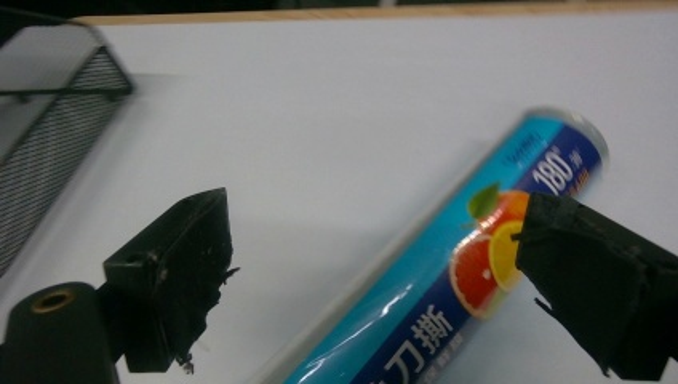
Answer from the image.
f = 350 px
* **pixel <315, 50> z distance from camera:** 13.9 inches.
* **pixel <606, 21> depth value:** 12.8 inches.
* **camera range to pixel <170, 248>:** 2.5 inches.
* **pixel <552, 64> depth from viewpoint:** 11.8 inches.
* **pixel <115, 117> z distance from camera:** 12.9 inches.
